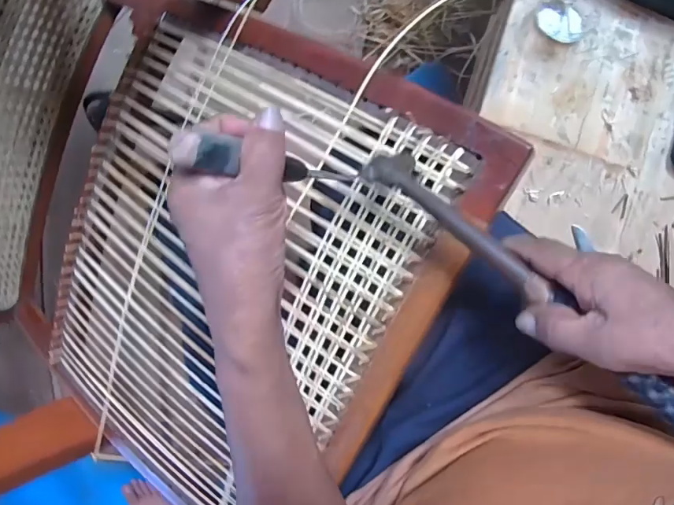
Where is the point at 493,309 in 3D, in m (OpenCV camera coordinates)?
(0.115, 0.042, 0.343)

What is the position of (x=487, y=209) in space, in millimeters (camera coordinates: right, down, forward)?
(102, -31, 321)

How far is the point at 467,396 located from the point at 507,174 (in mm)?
172

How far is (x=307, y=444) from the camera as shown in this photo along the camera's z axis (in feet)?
0.870

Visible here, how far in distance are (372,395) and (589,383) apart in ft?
0.547

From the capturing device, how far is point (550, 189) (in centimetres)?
41.4

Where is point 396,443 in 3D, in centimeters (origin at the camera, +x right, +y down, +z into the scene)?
(4.5, 15.7, 37.8)

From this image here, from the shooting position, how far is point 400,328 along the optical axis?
0.352 m

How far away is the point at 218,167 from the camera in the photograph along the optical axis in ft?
0.831

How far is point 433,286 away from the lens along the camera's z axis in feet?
1.117

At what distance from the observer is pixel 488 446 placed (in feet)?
0.985

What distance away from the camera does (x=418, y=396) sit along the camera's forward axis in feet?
1.212

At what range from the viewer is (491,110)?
1.356ft

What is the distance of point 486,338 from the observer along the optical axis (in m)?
0.346

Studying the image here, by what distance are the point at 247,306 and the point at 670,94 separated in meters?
0.417
